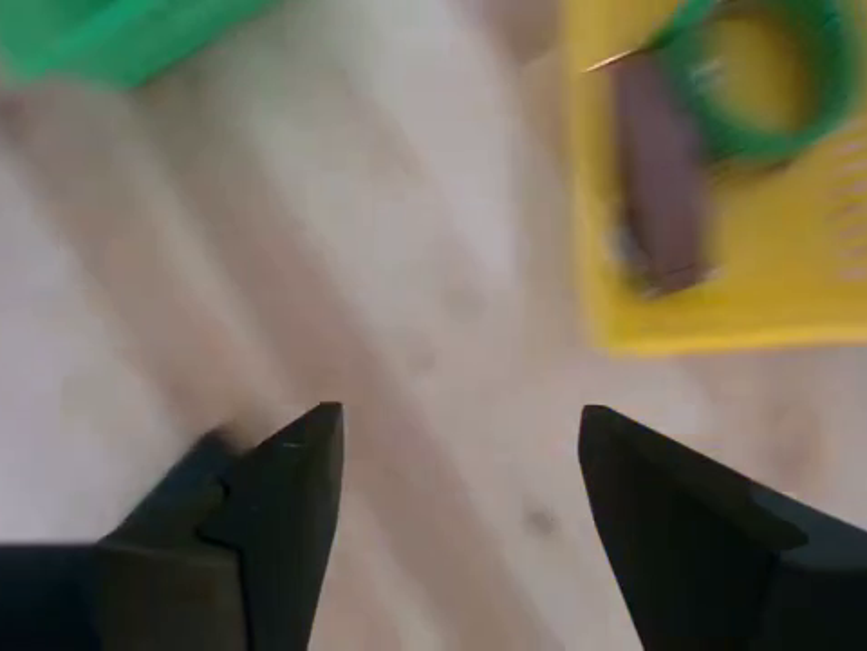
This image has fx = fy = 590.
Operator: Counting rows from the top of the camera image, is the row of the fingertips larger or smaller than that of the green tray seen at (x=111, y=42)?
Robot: Larger.
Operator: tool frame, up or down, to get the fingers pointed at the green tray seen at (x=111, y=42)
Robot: Up.
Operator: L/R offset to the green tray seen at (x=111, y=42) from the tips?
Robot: Left: 10.4 cm.
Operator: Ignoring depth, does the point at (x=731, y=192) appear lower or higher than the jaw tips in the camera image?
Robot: Higher.
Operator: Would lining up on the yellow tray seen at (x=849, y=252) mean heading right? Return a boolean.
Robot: True
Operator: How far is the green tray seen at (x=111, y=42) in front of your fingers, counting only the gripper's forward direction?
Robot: 10.7 cm.
